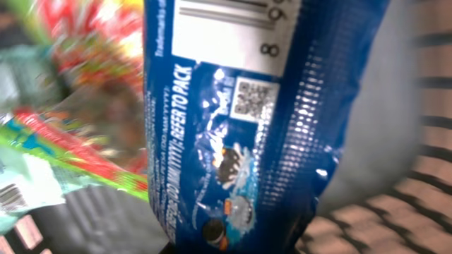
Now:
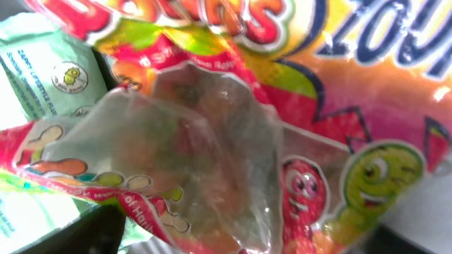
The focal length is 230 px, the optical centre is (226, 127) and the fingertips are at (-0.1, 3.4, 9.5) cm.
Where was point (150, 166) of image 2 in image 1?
[95, 121]
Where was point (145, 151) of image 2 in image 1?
[93, 114]
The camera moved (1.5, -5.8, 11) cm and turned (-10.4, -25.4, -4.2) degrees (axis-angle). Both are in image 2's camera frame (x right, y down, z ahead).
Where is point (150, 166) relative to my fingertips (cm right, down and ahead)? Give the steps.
Same point in image 1: (95, 121)
Lens distortion: small
Corrected for the turn = (95, 121) rotated by (10.4, 25.4, 4.2) degrees = (210, 76)
Shift in y = 76 - 166 = -90 px
Pixels from centre = 76 - 127 = -51 px
Depth = (focal length * move down - pixels from centre * move ahead) / shift = (230 * (-5.8) - (-51) * 11) / (-90) = (-1334 - (-561)) / (-90) = -773 / (-90) = 8.6 cm
Right of the camera = (x - centre x) * depth / focal length = (150 - 226) * 8.6 / 230 = -2.8 cm
Down from the camera = (y - centre y) * depth / focal length = (166 - 127) * 8.6 / 230 = 1.5 cm
From the fingertips = (right, down, depth) - fingertips = (-2.8, 1.5, 8.6) - (-0.1, 3.4, 9.5) = (-2.7, -1.9, -0.9) cm
Would closing now pinch that exact spot? no
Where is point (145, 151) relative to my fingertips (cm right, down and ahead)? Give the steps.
Same point in image 1: (93, 114)
Lens distortion: small
Corrected for the turn = (93, 114) rotated by (10.4, 25.4, 4.2) degrees = (208, 70)
Shift in y = 70 - 151 = -81 px
Pixels from centre = 70 - 127 = -57 px
Depth = (focal length * move down - pixels from centre * move ahead) / shift = (230 * (-5.8) - (-57) * 11) / (-81) = (-1334 - (-627)) / (-81) = -707 / (-81) = 8.7 cm
Right of the camera = (x - centre x) * depth / focal length = (145 - 226) * 8.7 / 230 = -3.1 cm
Down from the camera = (y - centre y) * depth / focal length = (151 - 127) * 8.7 / 230 = 0.9 cm
From the fingertips = (right, down, depth) - fingertips = (-3.1, 0.9, 8.7) - (-0.1, 3.4, 9.5) = (-3.0, -2.5, -0.8) cm
Would closing now pinch that exact spot? no
